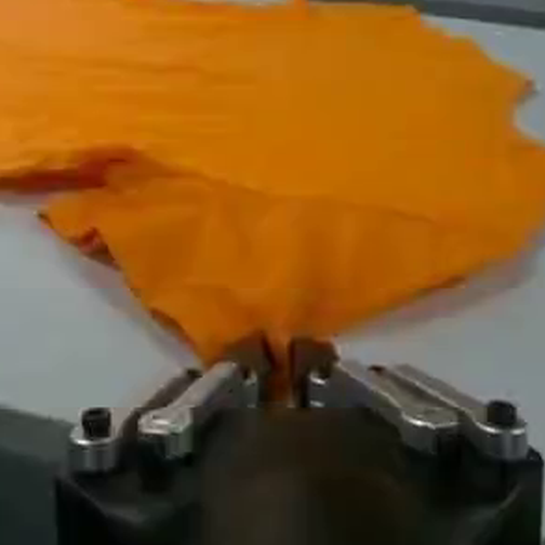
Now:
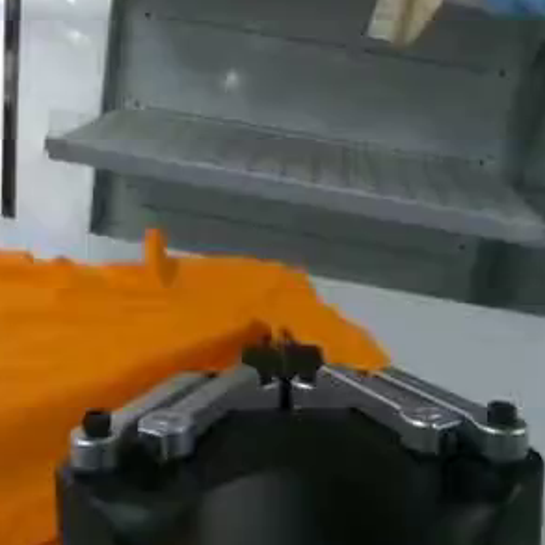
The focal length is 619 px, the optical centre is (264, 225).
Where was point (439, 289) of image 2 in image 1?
hidden
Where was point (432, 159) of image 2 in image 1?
out of view
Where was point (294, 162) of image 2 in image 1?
out of view
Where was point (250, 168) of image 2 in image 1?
out of view
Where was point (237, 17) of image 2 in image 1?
out of view
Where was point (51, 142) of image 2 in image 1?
out of view
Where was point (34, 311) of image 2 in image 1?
[224, 31]
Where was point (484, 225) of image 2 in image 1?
out of view
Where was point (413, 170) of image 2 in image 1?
out of view
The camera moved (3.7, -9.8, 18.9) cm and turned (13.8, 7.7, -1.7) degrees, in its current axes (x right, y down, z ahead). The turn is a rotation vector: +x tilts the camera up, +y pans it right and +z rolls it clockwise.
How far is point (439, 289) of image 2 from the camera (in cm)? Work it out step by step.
Same point in image 1: hidden, so can't triangulate
Estimated depth ≈ 143.4 cm
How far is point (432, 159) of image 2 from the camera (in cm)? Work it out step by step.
Same point in image 1: out of view, so can't triangulate
Estimated depth ≈ 136.6 cm
